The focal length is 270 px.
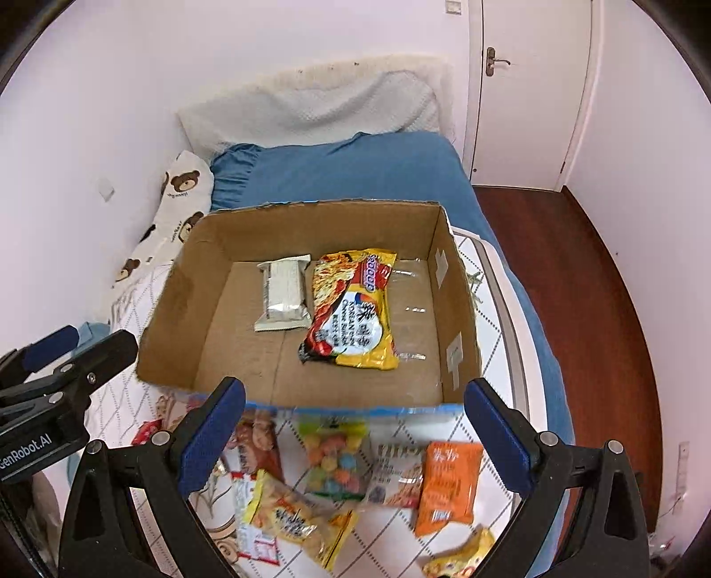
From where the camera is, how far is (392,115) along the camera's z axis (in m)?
1.14

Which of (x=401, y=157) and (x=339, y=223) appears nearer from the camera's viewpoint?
(x=339, y=223)

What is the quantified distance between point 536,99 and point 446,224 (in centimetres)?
149.8

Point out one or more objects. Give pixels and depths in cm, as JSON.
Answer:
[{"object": "colourful candy bag", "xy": [336, 458], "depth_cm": 24.6}, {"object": "open cardboard box", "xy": [177, 311], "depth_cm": 29.5}, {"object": "yellow noodle packet", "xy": [350, 306], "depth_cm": 32.1}, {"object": "white wrapped bar", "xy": [284, 295], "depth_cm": 34.1}, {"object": "yellow chip bag", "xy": [297, 520], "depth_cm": 20.9}, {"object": "orange packet", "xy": [449, 479], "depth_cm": 20.8}]

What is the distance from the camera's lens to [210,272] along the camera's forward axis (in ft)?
1.17

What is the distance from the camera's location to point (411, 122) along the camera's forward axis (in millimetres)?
1152

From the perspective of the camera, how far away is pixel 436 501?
198 millimetres

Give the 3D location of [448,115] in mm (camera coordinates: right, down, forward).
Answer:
(501, -918, 1111)

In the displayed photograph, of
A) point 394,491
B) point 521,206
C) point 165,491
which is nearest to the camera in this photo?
point 165,491

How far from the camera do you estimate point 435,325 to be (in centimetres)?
32.8

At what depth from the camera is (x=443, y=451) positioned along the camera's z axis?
224mm

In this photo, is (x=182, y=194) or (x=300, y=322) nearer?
(x=300, y=322)

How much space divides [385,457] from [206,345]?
0.27m

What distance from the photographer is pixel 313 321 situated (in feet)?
1.05

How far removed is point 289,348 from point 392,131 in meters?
1.29

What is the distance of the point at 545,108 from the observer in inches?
38.15

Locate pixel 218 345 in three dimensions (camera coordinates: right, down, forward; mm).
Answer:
(-178, 67, 337)

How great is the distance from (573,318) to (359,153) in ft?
4.31
